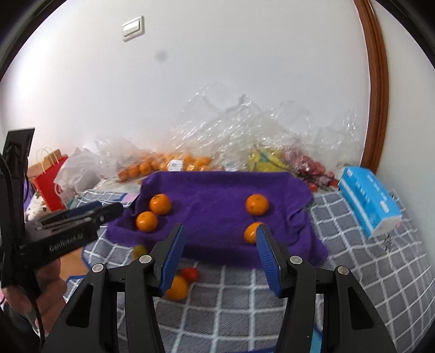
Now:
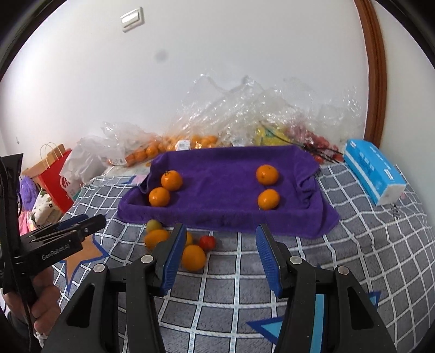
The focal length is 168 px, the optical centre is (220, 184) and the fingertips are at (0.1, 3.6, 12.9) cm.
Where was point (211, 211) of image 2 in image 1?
[198, 240]
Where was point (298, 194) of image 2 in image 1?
[288, 227]
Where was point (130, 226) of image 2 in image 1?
[117, 247]
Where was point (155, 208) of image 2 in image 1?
[142, 233]
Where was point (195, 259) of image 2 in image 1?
[178, 289]
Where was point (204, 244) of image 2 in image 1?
[188, 275]
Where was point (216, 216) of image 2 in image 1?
[202, 246]
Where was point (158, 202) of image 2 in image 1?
[146, 226]
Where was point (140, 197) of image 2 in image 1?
[128, 219]
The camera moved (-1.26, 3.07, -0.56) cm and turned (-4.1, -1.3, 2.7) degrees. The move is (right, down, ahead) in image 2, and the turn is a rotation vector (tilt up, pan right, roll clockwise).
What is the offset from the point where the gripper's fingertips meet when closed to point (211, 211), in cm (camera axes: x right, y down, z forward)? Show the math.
Match in image 1: (198, 240)
Lens distortion: too large to triangulate
Depth by eye ≈ 23.6 cm
Right of the camera = (x − centre x) × depth / focal length = (211 − 220) × 23.6 / 168 = -1.3 cm
Down from the camera = (y − centre y) × depth / focal length = (211 − 184) × 23.6 / 168 = 3.8 cm
Offset = (right, down, depth) − fingertips = (-1.3, 3.8, 23.6) − (0.1, 3.6, 12.9) = (-1.4, 0.2, 10.7) cm
Is that point where the fingertips would close? no
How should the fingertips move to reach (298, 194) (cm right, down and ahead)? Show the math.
Match in image 1: (288, 227)
Lens distortion: too large to triangulate
Depth by eye ≈ 27.2 cm
Right of the camera ≈ 13.7 cm
Down from the camera ≈ 1.7 cm
Offset = (right, down, depth) − fingertips = (13.7, 1.7, 27.2) − (0.1, 3.6, 12.9) = (13.6, -1.9, 14.3) cm
Is that point where the fingertips would close? no
